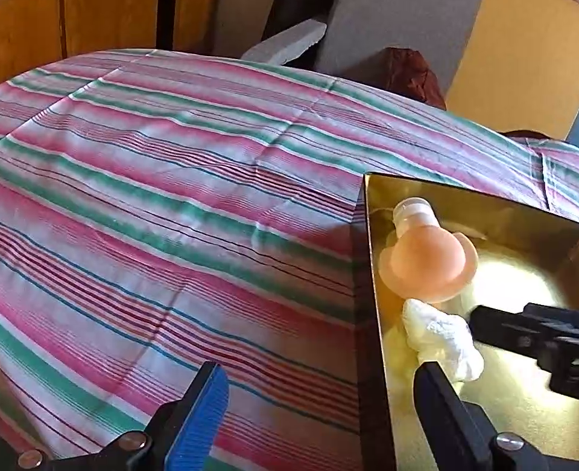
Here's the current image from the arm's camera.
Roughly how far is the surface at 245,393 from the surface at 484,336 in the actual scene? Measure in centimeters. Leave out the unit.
13.9
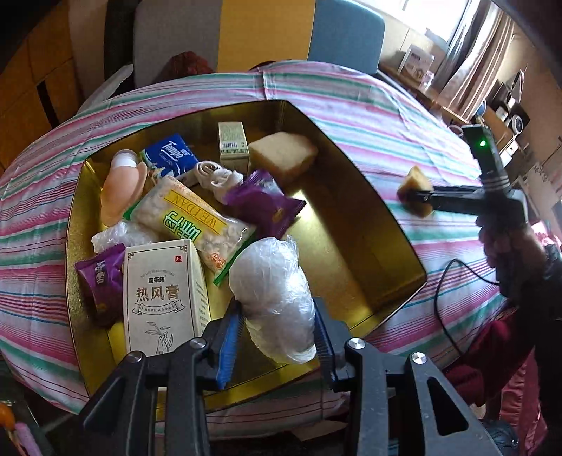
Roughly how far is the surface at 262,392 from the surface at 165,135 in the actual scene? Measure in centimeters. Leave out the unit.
27.7
